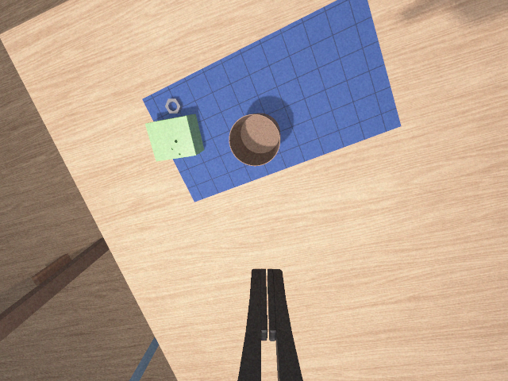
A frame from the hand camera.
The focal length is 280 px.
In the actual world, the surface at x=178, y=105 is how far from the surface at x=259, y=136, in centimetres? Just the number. 15.9
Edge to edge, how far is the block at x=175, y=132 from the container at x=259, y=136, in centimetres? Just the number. 7.4
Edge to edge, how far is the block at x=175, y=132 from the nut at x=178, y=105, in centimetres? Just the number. 0.6
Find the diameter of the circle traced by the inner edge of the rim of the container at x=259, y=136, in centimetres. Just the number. 8.1
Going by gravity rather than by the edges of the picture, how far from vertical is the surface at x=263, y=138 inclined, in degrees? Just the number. 90
